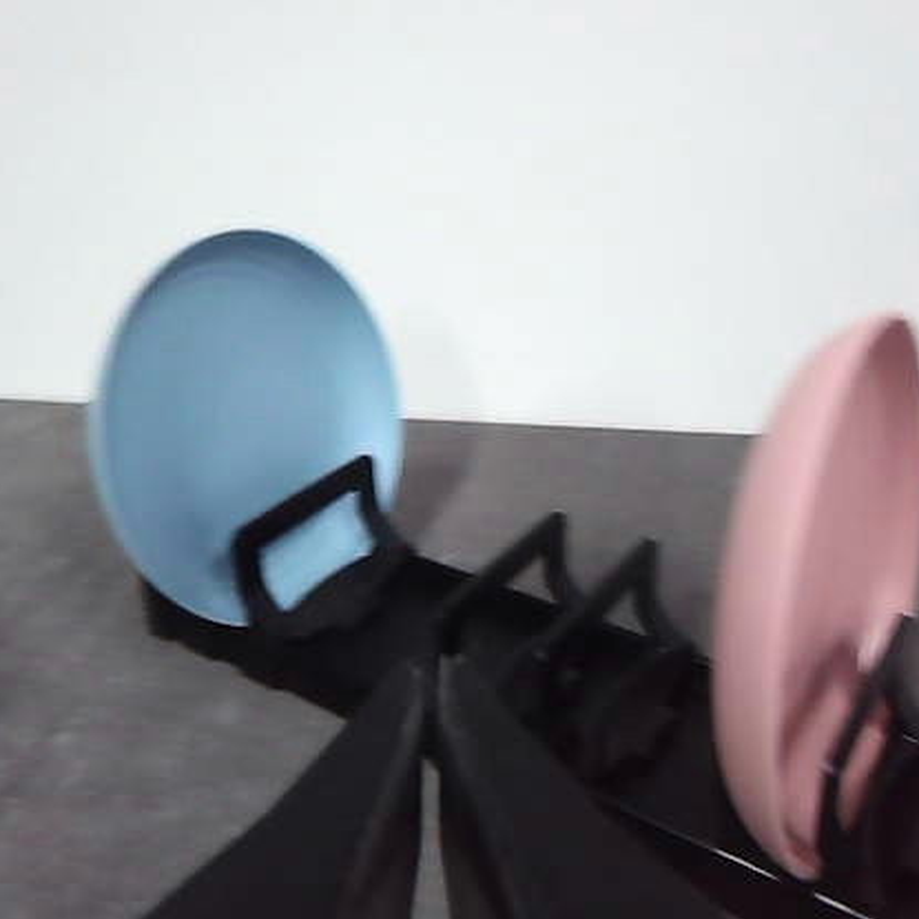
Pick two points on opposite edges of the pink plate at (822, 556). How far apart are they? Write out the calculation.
Actual size ~ 17.3 cm
Edges: (766, 847), (872, 317)
Size in the image = sqrt((872 - 766)**2 + (847 - 317)**2) = 540 px
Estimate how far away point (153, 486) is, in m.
0.475
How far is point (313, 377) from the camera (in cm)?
55.9
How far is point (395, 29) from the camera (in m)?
0.670
